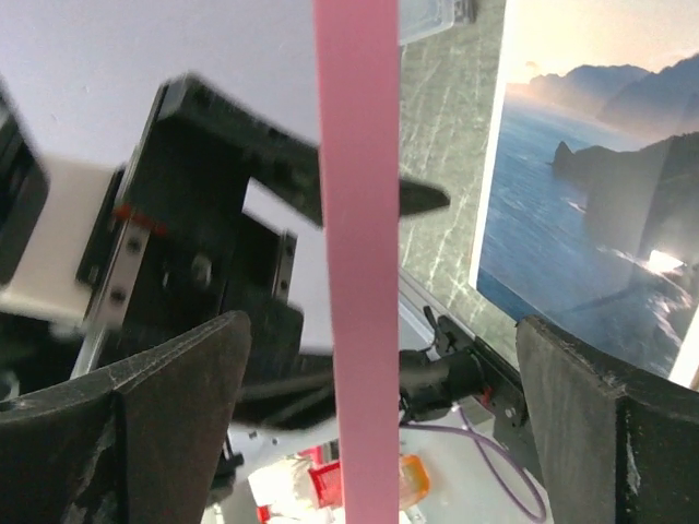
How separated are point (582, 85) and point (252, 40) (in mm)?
429

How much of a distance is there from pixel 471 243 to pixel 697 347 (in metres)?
0.31

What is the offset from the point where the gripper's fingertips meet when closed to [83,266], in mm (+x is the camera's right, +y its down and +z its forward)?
(-103, -16, 26)

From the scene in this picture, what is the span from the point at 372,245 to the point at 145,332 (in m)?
0.09

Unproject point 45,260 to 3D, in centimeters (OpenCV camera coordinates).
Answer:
(-10.3, -0.1, 17.2)

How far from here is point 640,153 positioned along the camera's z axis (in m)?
0.36

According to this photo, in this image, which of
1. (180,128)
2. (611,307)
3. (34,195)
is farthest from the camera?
(611,307)

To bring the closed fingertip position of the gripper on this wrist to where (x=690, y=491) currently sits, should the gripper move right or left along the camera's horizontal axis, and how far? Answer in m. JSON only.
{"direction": "right", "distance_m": 0.032}

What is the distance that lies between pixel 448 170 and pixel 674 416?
0.60m

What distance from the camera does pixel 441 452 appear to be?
81.5 cm

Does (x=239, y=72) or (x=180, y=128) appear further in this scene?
(x=239, y=72)

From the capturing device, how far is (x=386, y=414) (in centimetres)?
16.2

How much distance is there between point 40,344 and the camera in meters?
0.25

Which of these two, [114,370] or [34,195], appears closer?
[114,370]

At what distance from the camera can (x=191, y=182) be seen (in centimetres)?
19.9

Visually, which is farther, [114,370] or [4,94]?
[4,94]

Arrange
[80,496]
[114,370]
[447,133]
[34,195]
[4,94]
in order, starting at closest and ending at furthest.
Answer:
[80,496]
[114,370]
[4,94]
[34,195]
[447,133]

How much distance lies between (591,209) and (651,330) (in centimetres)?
12.1

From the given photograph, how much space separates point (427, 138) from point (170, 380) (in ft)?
2.04

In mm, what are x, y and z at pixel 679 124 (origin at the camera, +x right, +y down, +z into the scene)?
(249, -103, 328)

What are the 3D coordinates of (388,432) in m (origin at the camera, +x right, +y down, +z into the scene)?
(0.014, 0.060, 0.165)

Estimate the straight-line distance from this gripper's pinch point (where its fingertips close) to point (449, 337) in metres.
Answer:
0.56

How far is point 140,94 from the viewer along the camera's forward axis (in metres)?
0.62

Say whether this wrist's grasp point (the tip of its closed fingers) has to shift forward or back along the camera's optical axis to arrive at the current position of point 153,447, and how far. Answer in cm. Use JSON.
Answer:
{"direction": "back", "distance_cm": 5.5}

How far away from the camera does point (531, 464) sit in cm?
57.0

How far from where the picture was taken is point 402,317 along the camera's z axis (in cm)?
84.6

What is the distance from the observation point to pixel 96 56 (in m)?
0.58
